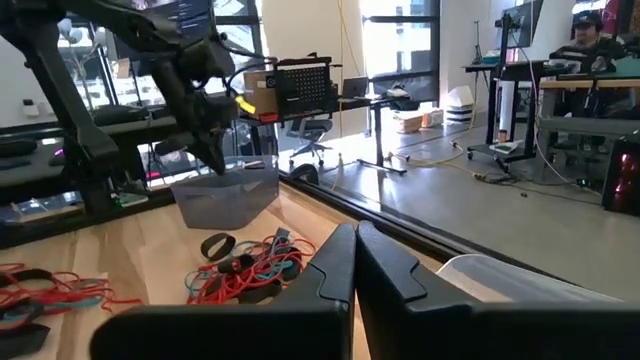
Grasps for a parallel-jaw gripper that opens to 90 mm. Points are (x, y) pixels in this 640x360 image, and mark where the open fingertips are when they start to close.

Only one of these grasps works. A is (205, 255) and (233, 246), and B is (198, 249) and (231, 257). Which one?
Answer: B

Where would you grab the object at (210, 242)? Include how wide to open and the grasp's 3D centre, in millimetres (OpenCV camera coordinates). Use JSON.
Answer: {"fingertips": [[194, 251], [220, 263]], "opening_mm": 65, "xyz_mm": [-171, 108, 460]}

